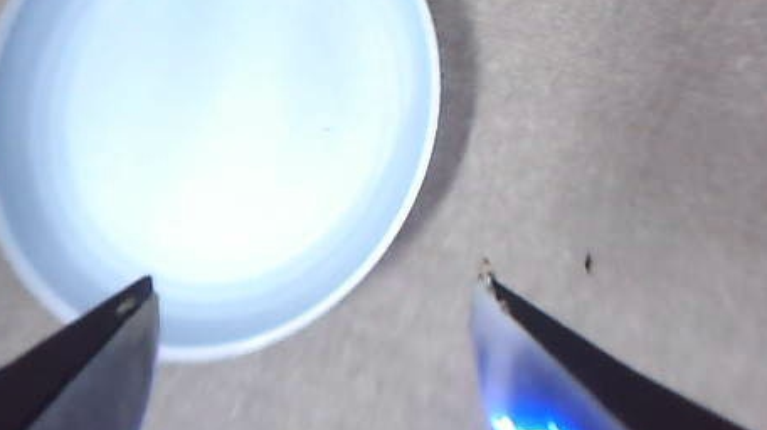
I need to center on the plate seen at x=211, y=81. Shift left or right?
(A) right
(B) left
(B) left
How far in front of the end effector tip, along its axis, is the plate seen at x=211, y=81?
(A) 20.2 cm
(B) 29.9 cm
(A) 20.2 cm
